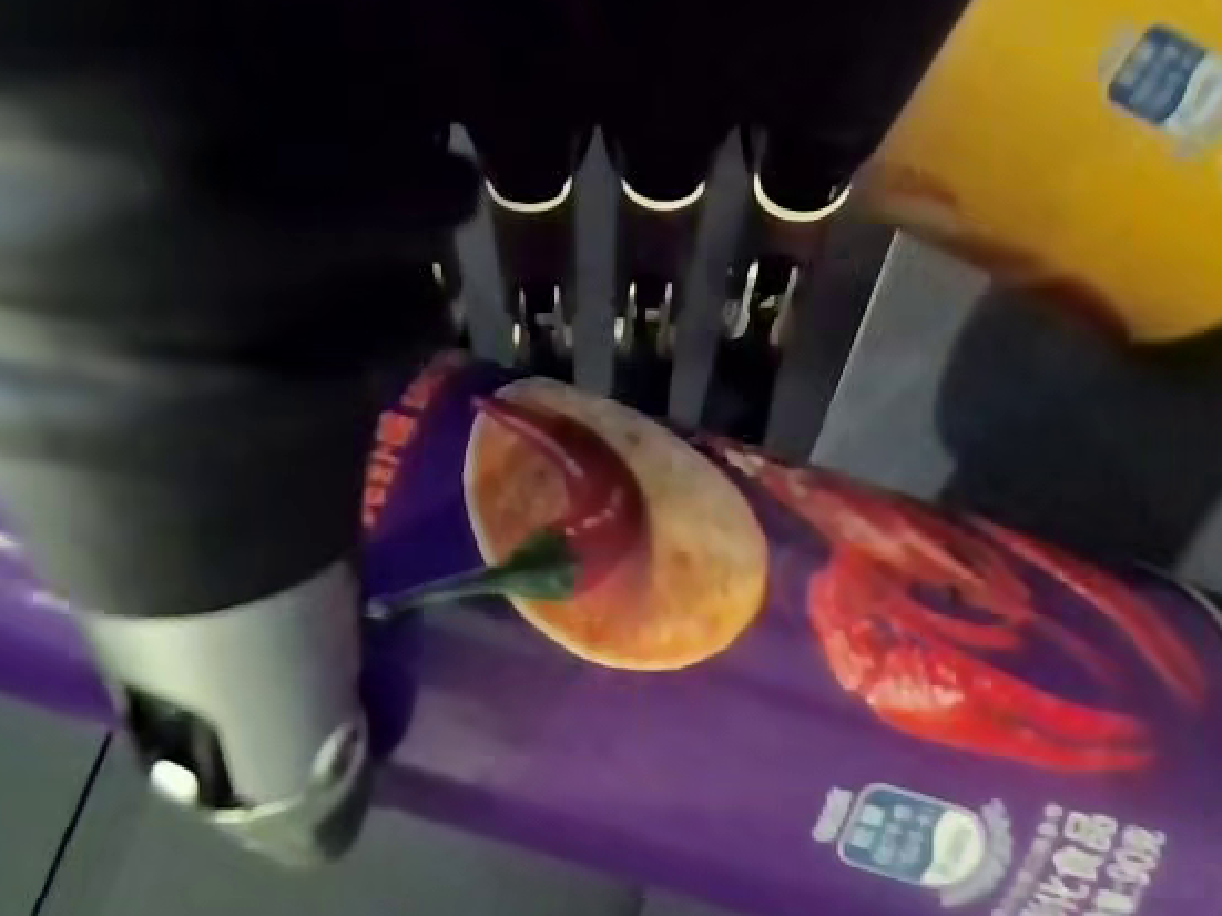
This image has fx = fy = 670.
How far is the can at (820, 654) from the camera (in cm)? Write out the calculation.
Real size ≈ 6.3 cm
Edges: (740, 909), (873, 490)
Apparent size = √((873 − 740)² + (909 − 490)²) = 440 px
Depth = focal length × real size ÷ apparent size = 670 × 6.3 ÷ 440 = 9.6 cm
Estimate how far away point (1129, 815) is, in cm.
8.6
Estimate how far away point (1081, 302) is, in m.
0.136
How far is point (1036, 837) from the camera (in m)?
0.086
